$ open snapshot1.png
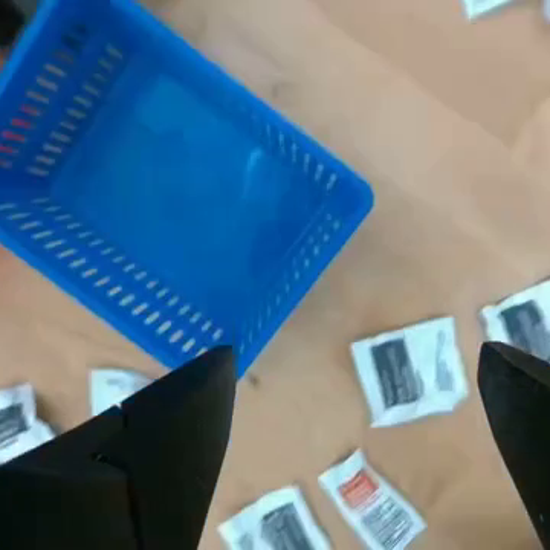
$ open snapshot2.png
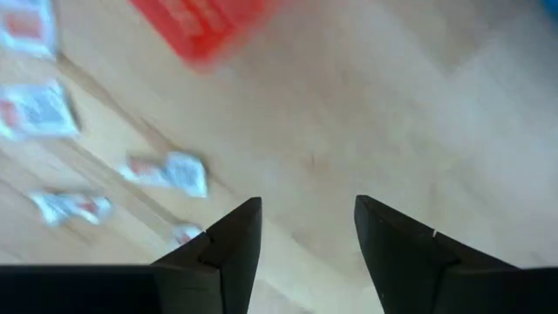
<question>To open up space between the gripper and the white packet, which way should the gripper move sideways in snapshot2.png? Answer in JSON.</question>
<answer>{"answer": "right"}</answer>
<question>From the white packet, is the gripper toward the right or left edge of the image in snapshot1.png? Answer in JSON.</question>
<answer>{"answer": "left"}</answer>
